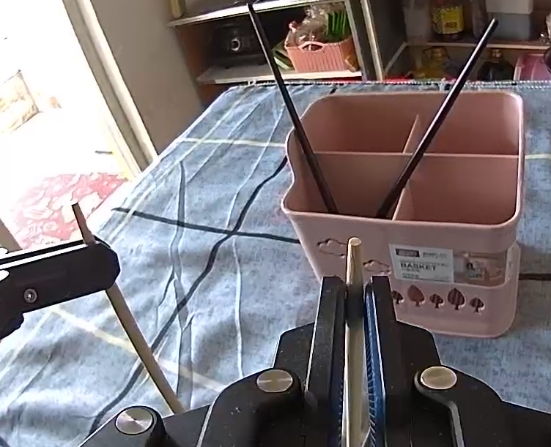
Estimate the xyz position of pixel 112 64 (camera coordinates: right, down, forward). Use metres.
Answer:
(-0.573, -0.523, 1.403)

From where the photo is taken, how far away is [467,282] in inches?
10.20

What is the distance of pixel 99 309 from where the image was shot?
1.420ft

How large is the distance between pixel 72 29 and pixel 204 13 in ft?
1.52

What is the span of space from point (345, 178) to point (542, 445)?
0.814 ft

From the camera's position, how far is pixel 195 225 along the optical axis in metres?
0.49

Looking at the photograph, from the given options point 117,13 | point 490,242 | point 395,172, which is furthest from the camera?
point 117,13

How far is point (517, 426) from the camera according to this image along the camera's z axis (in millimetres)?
67

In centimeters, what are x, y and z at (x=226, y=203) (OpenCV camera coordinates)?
(-5.3, -2.2, 49.2)

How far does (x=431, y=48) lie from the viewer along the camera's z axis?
146.9 cm

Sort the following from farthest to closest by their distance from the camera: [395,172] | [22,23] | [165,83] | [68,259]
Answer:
[22,23] > [165,83] > [395,172] > [68,259]

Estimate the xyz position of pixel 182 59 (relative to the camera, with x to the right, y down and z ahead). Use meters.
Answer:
(-0.366, -0.607, 1.606)

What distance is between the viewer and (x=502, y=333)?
0.920 feet

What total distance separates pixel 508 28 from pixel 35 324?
4.981ft

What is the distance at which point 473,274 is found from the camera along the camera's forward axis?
0.826 ft

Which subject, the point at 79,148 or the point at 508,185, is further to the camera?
the point at 79,148

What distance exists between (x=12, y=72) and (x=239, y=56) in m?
3.06

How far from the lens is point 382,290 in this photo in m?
0.11

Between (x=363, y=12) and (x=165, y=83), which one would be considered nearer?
(x=363, y=12)

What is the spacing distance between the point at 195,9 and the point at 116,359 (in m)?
1.43

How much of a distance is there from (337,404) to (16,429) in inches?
15.87

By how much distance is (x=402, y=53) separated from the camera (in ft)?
4.75

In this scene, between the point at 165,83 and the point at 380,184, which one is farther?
the point at 165,83
